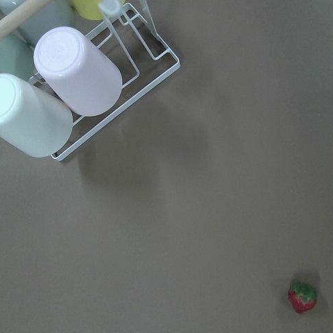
| distance from pixel [192, 42] to the strawberry @ [302, 297] | 36.8 centimeters |
| pixel [207, 285] distance to camera | 40.5 centimeters |
| pixel [26, 283] vs the strawberry @ [302, 297] nearer | The strawberry @ [302, 297] |
| camera-to-pixel [60, 105] distance | 36.4 centimeters |
| pixel [114, 52] distance to camera | 49.0 centimeters |
| depth to pixel [4, 210] | 46.7 centimeters |
| depth to pixel [11, 100] | 30.9 centimeters |
